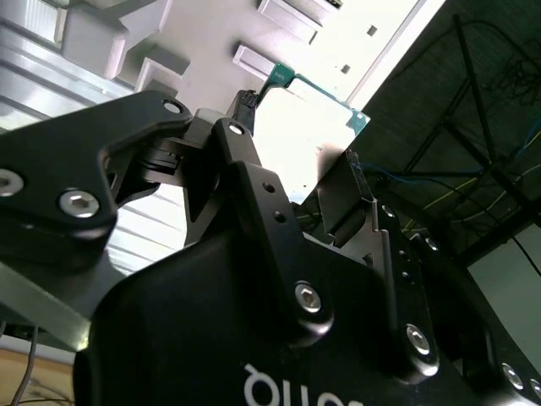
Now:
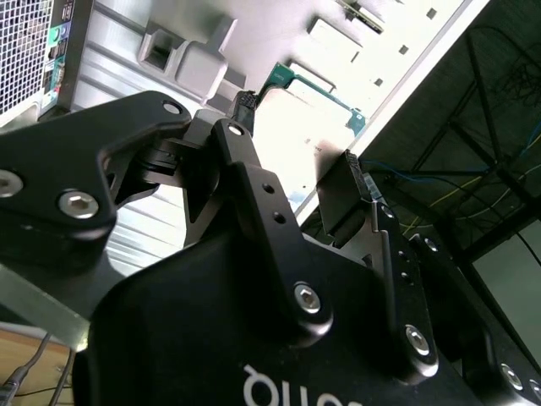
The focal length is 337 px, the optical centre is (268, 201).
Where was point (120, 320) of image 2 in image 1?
on the gripper
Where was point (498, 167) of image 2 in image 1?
[492, 168]
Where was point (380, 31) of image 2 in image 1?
[339, 5]
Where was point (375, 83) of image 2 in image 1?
[342, 70]
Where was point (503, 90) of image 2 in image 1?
[498, 89]
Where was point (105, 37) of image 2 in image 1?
[22, 15]
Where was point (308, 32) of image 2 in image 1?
[258, 9]
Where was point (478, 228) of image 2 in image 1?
[474, 232]
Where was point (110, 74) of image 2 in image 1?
[35, 60]
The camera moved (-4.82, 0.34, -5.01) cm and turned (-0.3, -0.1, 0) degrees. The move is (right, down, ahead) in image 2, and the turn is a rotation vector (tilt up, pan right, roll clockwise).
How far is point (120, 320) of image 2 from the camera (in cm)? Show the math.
Match in image 1: it moves with the camera, so can't triangulate
Depth by eye ~ 5.6 cm
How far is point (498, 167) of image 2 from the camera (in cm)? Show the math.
Match in image 1: (492, 168)
Lens distortion: small
Corrected for the turn = (492, 168) rotated by (0.3, 0.1, 0) degrees = (493, 166)
Disparity in x = 493 - 498 = -5 px, too small to triangulate
Depth by eye ~ 99.9 cm
